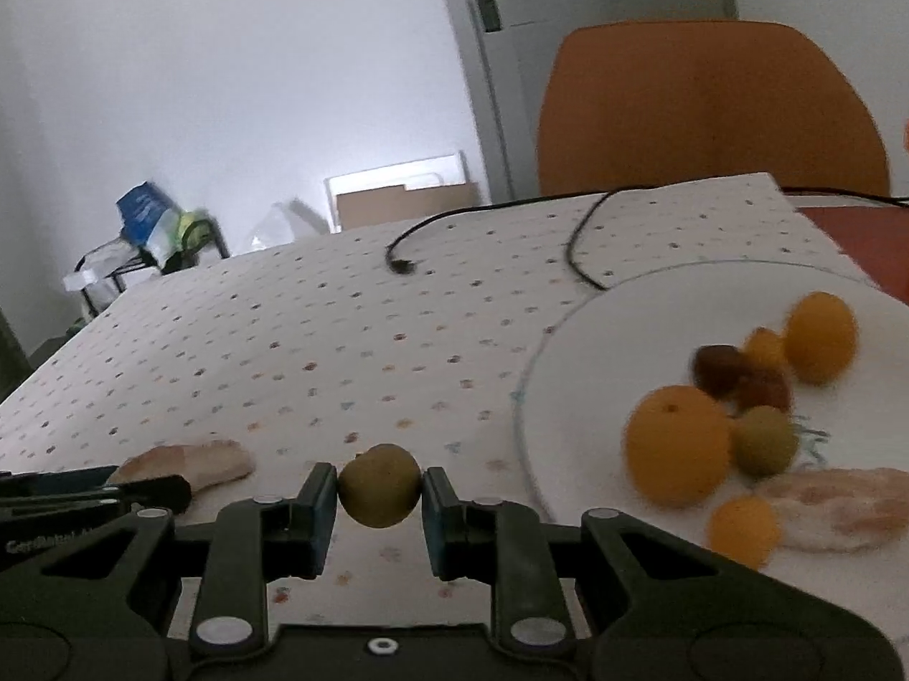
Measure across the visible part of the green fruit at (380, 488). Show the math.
Actual size: about 2.1 cm
Opposite edges: (348, 512), (415, 462)
Size in the image = sqrt((415 - 348)^2 + (512 - 462)^2) = 84 px
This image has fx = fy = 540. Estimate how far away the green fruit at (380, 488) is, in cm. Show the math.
Distance = focal length * actual size / size in the image = 540 * 2.1 / 84 = 13.5 cm
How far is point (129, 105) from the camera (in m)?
1.689
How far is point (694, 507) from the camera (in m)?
0.160
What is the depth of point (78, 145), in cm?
181.5
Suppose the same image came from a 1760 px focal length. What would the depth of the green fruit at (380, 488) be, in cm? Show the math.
Distance = focal length * actual size / size in the image = 1760 * 2.1 / 84 = 44.0 cm
